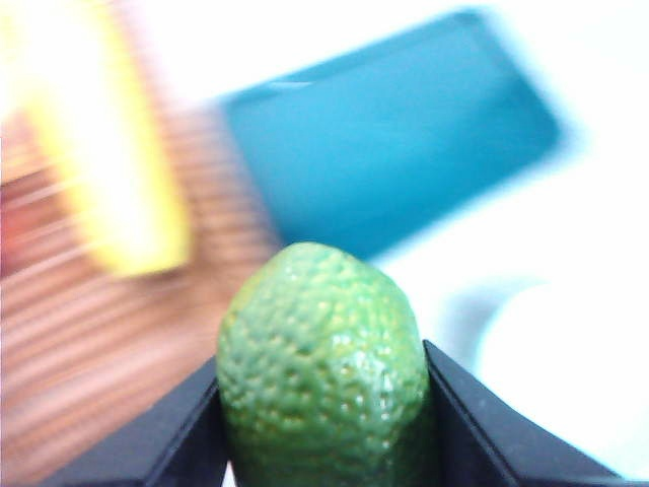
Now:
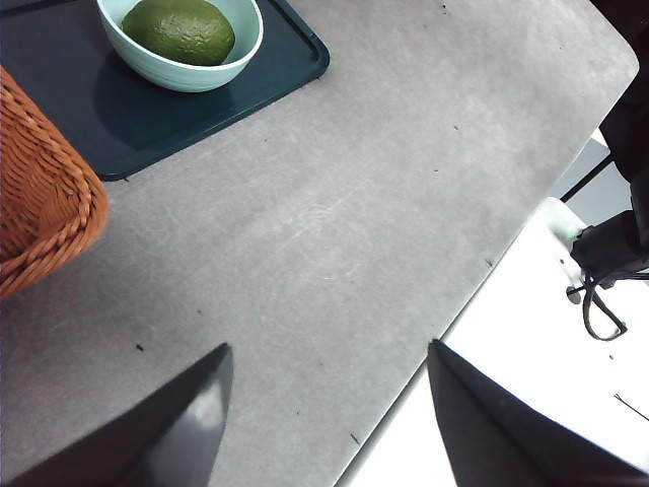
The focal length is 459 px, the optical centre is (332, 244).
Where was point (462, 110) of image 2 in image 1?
out of view
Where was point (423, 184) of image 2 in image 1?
out of view
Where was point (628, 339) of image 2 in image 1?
out of view
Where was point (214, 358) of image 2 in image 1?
on the gripper
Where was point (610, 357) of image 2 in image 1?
out of view
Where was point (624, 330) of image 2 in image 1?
out of view
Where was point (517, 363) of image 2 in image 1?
out of view
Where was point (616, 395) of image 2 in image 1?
out of view
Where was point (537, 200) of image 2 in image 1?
out of view
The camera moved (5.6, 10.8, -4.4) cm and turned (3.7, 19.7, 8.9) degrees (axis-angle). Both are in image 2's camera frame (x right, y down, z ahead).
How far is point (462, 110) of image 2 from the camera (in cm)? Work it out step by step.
In image 1: out of view, so can't triangulate
Depth ≈ 53.3 cm
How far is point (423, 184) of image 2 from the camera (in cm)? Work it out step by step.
In image 1: out of view, so can't triangulate
Depth ≈ 45.9 cm
